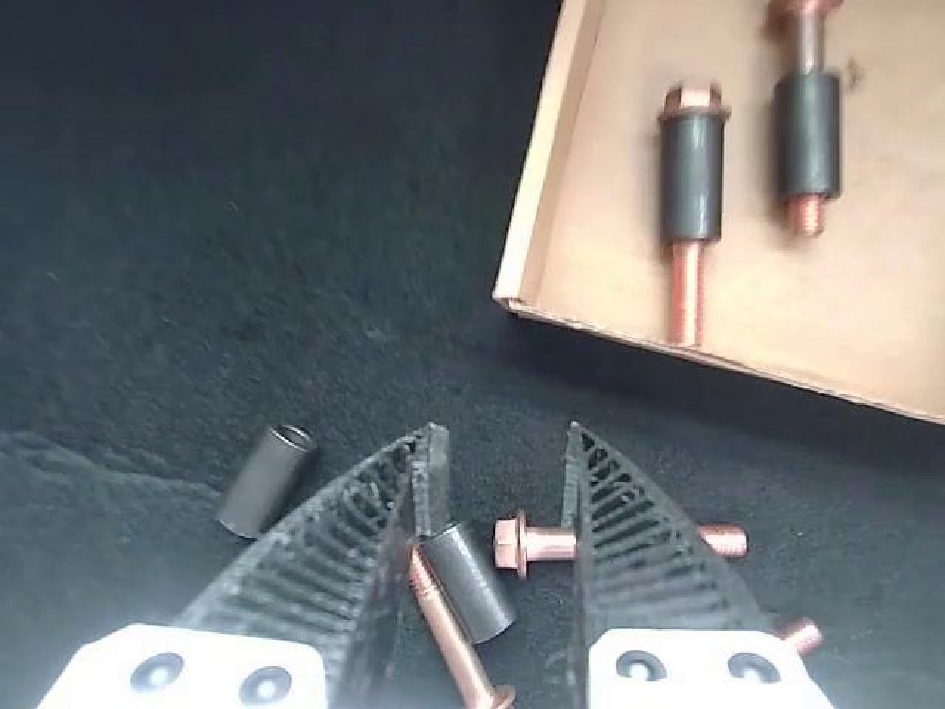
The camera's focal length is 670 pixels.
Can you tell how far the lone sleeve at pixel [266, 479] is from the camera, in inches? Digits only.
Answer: 8.2
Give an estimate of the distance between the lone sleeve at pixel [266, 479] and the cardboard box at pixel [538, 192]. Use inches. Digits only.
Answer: 4.7
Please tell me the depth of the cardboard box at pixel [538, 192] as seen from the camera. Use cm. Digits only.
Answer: 17.1
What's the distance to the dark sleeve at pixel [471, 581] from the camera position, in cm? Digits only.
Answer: 20.1
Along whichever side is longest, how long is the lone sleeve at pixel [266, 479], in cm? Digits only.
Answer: 3.7
